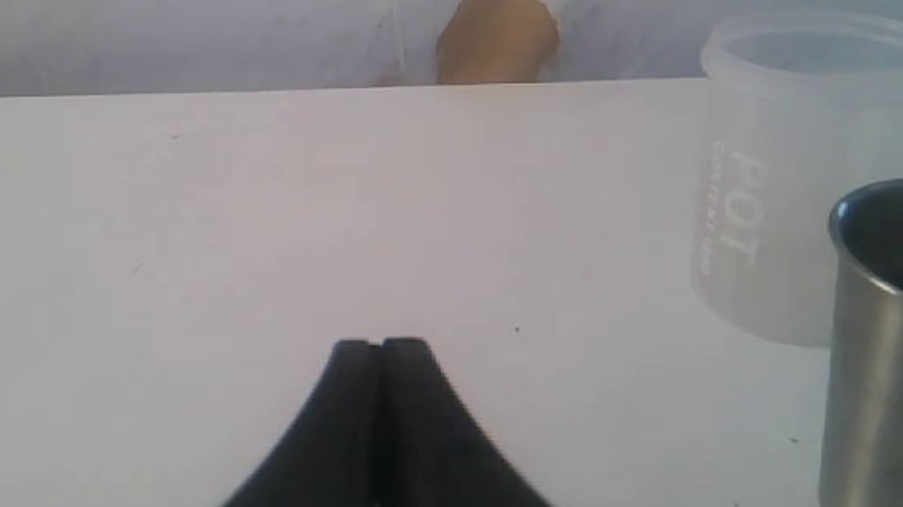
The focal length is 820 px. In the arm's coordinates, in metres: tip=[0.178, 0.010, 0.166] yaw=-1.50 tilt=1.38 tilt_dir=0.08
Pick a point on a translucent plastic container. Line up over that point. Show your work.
Translucent plastic container: at (793, 194)
Going straight down, the gripper lands: below the picture
Offset right in the picture ~ 0.182 m
Offset up in the picture ~ 0.225 m
Picture right, in the arm's axes = (cos(yaw), sin(yaw)) = (cos(-1.50), sin(-1.50)) = (0.071, -0.997)
Picture up, in the arm's axes = (-sin(yaw), cos(yaw)) = (0.997, 0.071)
Move = offset right * picture right + offset up * picture up = 0.182 * (0.071, -0.997) + 0.225 * (0.997, 0.071) = (0.237, -0.165) m
New position = tip + move = (0.178, 0.010) + (0.237, -0.165) = (0.415, -0.155) m
Length of the move = sqrt(0.237**2 + (-0.165)**2) = 0.289 m
Already lined up (within 0.02 m)? 0.289 >= 0.02, so no
